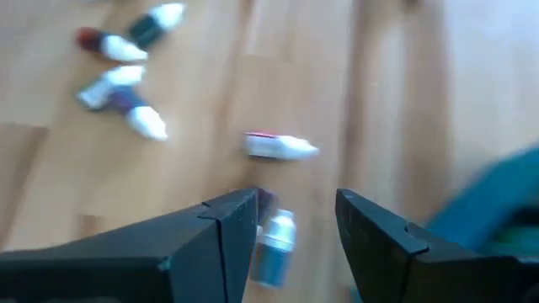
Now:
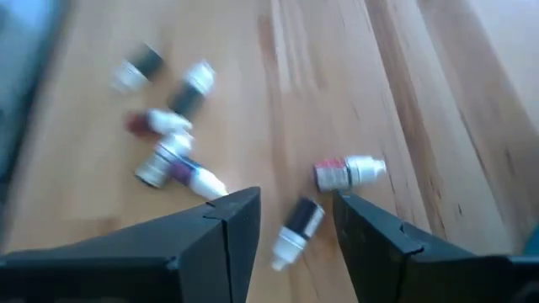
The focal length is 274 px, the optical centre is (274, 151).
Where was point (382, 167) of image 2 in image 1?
[315, 152]
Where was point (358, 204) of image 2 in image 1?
on the gripper
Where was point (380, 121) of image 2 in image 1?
[327, 108]
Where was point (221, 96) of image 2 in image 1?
[185, 35]
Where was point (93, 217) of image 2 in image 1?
[21, 123]
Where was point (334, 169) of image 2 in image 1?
[267, 140]
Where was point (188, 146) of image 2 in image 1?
[138, 78]
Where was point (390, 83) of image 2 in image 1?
[349, 75]
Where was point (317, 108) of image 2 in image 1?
[273, 79]
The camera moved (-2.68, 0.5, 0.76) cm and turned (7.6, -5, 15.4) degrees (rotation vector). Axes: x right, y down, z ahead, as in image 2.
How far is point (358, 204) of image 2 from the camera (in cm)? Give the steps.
In image 1: it moves with the camera, so can't triangulate
Estimated depth ~ 8.8 cm
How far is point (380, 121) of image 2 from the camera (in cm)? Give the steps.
In image 1: (327, 108)
Lens distortion: small
Corrected for the turn = (327, 108) rotated by (-7.6, 5, -15.4) degrees = (342, 128)
Parallax in x = 342 - 380 = -38 px
Pixels from centre = 342 - 274 = 68 px
Depth = (focal length * move right - pixels from centre * move ahead) / parallax = (274 * (-2.68) - 68 * 0.76) / (-38) = (-734.32 - 51.68) / (-38) = -786 / (-38) = 20.7 cm
